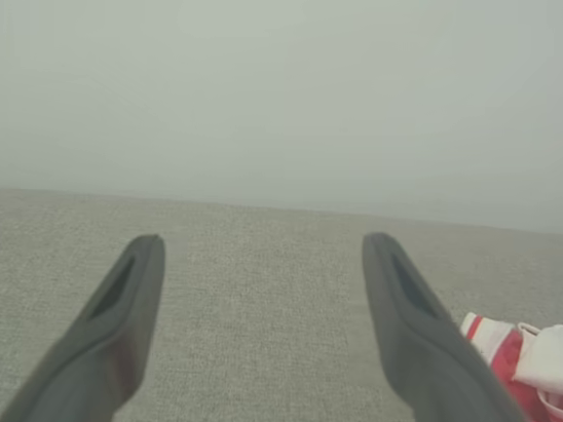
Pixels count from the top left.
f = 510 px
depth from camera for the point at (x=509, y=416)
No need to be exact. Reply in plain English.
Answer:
I'd say 0.07 metres.
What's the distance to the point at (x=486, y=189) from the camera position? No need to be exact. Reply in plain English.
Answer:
Roughly 0.64 metres.
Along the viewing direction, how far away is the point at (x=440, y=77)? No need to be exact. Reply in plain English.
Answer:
Depth: 0.58 metres.
